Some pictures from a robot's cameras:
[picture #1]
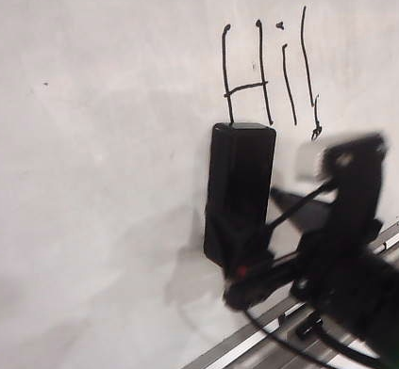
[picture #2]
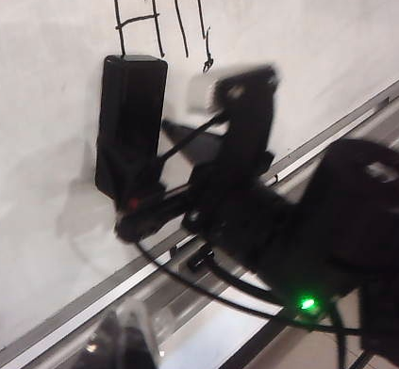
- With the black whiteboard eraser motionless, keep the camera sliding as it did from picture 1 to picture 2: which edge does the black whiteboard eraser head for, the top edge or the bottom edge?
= the top edge
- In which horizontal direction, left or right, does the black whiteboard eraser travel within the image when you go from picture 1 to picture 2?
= left
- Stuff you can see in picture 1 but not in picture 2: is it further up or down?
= up
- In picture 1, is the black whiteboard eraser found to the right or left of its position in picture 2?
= right
